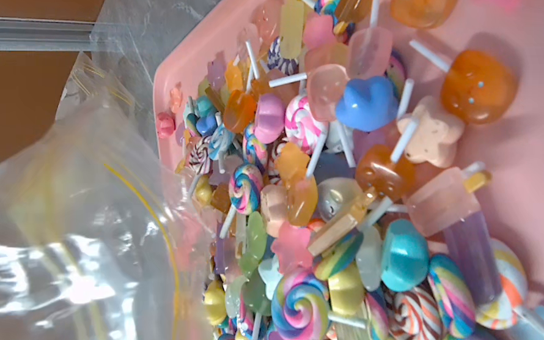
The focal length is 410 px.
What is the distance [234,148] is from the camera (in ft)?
0.837

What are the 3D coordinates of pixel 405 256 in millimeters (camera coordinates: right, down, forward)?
(47, 27, 146)

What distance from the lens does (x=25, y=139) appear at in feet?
2.459

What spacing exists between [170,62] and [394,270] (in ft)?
0.961

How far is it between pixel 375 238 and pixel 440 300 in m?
0.029

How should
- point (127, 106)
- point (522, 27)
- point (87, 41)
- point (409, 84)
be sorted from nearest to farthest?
point (522, 27)
point (409, 84)
point (127, 106)
point (87, 41)

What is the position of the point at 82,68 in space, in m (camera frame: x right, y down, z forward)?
(-0.291, -0.148, 0.626)

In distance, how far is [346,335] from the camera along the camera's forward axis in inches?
7.15

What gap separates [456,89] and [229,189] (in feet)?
0.477

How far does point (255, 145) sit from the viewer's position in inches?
8.89

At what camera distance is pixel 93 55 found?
73.8cm

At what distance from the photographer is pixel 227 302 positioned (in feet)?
0.832

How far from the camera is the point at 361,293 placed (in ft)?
0.548

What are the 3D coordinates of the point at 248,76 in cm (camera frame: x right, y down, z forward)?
(-1.5, -5.7, 25.8)

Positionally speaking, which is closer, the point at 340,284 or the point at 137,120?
the point at 340,284

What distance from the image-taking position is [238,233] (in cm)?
22.8

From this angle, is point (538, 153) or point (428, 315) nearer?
point (538, 153)

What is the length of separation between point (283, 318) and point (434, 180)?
0.083 meters

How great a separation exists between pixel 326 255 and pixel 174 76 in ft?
0.920

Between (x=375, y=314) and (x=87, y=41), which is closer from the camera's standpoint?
(x=375, y=314)

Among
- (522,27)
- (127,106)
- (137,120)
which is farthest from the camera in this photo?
(127,106)

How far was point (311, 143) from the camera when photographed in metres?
0.191

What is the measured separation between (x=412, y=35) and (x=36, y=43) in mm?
791
